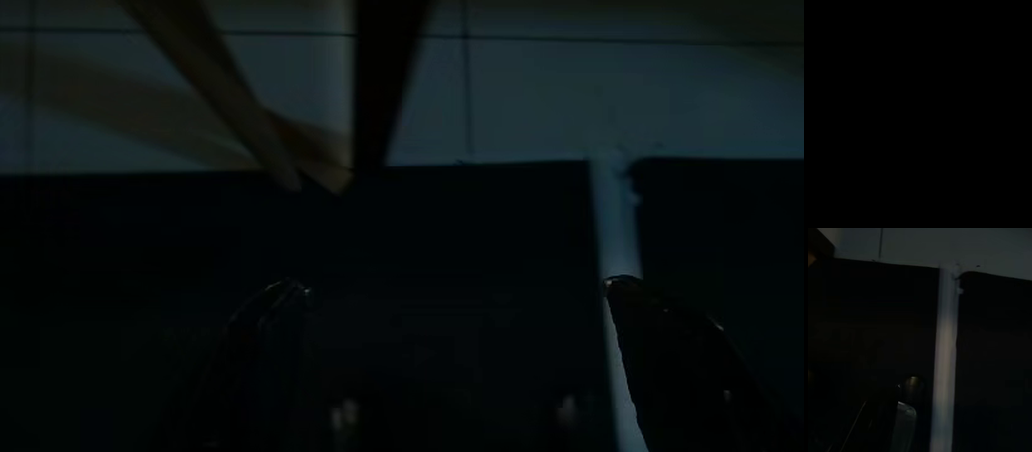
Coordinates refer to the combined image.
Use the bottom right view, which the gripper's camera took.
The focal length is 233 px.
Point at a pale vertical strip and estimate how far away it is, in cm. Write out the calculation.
Position in the image: (943, 376)
Edge pixels: (933, 379), (955, 381)
Apparent size = √((955 - 933)² + (381 - 379)²) = 22 px
True size ≈ 6.4 cm
Distance = focal length × true size / apparent size = 233 × 6.4 / 22 = 67.8 cm
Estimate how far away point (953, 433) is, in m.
0.694
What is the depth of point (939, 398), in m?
0.683
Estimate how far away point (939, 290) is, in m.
0.675
